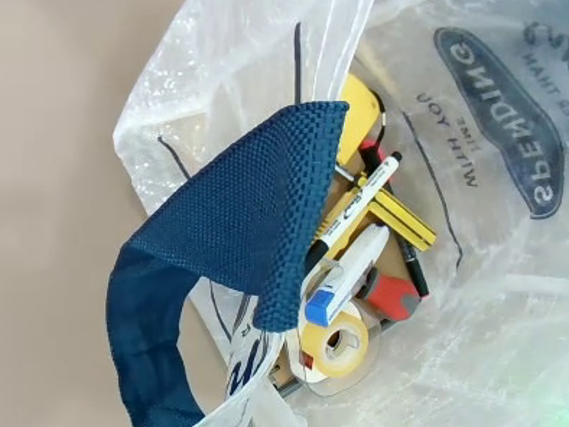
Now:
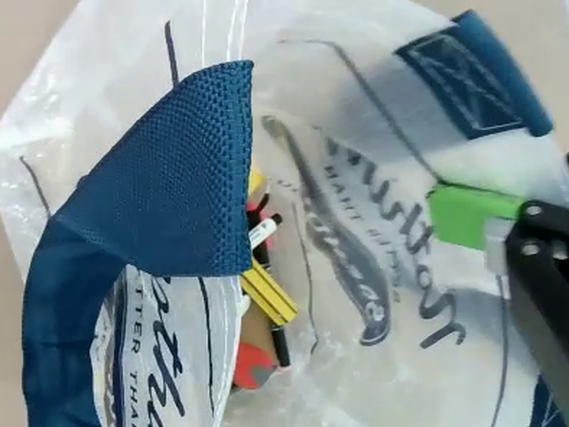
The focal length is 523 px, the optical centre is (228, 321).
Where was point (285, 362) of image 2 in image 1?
[424, 292]
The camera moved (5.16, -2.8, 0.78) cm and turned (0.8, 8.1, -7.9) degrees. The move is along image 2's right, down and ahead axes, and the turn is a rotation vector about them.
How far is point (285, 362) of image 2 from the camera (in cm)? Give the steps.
Same point in image 1: (424, 292)
Lens distortion: too large to triangulate
Estimated depth: about 38.3 cm
